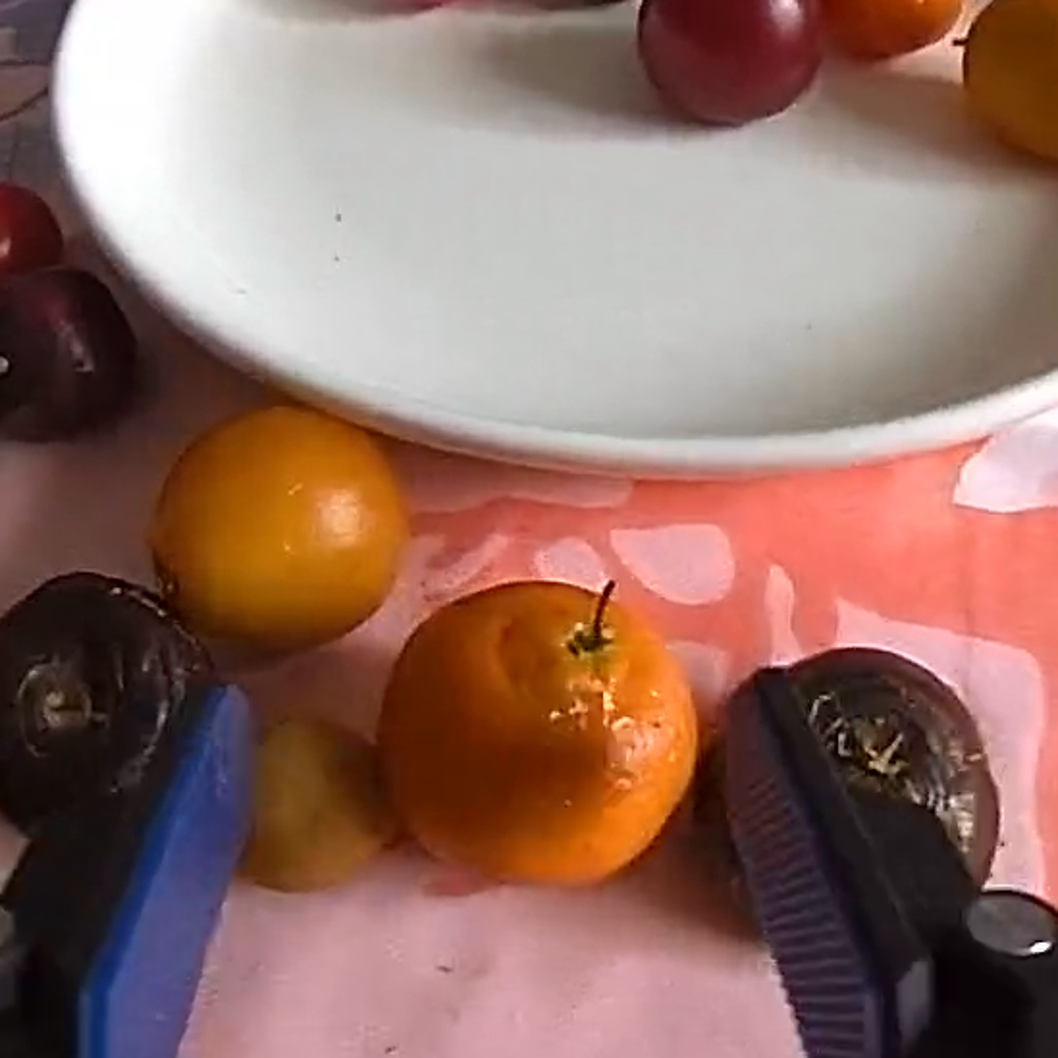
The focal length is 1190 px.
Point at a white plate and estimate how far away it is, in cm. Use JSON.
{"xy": [451, 224], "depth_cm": 22.8}
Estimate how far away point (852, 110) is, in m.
0.241
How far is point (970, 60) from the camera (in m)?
0.225
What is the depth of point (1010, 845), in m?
0.150
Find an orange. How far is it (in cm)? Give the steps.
Position in the image: (536, 712)
Endpoints: (537, 582), (537, 881)
Size in the image = 881 - 582 = 299 px
Physical size: about 3.7 cm
Depth = focal length * physical size / size in the image = 1190 * 3.7 / 299 = 14.7 cm
